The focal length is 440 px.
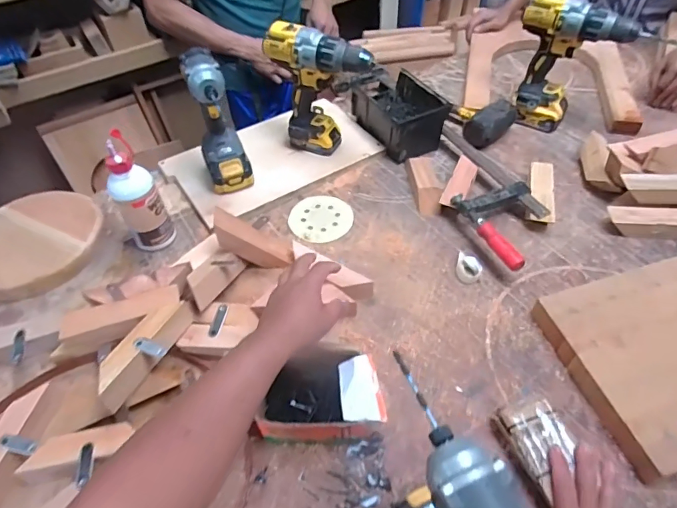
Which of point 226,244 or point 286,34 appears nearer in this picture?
point 226,244

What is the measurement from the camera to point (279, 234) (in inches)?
32.46

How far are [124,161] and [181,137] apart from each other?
4.427 ft

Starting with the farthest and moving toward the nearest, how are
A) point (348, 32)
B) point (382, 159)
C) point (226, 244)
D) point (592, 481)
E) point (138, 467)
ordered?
point (348, 32), point (382, 159), point (226, 244), point (592, 481), point (138, 467)

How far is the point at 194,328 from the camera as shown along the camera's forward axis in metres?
0.636

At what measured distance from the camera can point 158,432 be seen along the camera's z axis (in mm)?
360

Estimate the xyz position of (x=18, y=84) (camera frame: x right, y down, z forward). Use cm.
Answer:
(-101.9, -54.1, 140.9)

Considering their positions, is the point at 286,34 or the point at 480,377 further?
the point at 286,34

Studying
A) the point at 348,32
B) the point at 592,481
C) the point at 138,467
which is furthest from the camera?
the point at 348,32

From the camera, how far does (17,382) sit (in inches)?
25.34

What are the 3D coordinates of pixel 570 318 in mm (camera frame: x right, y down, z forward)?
(333, 92, 635)

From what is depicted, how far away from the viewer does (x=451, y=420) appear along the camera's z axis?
1.942 feet

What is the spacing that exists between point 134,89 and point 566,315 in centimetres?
174.0

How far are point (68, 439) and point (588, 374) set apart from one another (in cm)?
67.4

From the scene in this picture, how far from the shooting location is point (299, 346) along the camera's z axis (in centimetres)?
48.4

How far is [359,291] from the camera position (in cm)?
70.9

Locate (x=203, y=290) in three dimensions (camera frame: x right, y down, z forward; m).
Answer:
(-0.199, 0.054, 0.652)

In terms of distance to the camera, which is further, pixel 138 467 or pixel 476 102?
pixel 476 102

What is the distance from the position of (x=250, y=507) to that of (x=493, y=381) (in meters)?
0.359

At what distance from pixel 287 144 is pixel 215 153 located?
0.187 metres

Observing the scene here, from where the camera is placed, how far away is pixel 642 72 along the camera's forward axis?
1.138m

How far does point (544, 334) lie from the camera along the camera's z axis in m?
0.664

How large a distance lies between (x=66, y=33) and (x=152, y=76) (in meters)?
0.311
